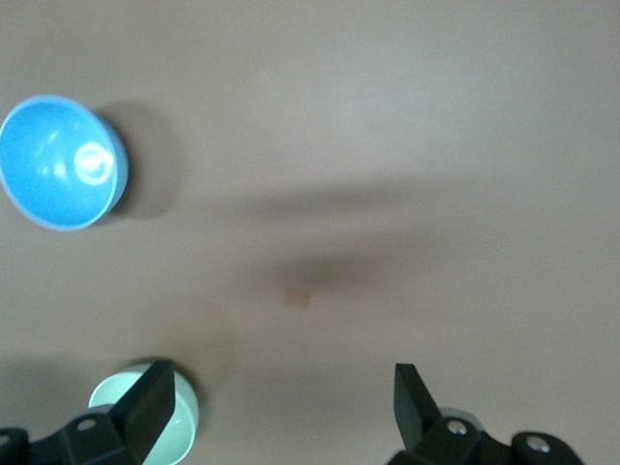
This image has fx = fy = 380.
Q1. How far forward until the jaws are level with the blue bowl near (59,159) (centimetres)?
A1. approximately 26.7 cm

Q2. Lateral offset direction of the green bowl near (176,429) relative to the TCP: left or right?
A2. left

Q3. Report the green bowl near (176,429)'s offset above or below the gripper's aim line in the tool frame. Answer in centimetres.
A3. down 21.6 cm

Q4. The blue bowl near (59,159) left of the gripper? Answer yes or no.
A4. yes

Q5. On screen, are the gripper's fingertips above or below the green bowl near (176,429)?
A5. above

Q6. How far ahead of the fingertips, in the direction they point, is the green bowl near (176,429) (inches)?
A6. approximately 10.8 in

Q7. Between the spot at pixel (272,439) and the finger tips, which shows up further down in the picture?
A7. the spot at pixel (272,439)

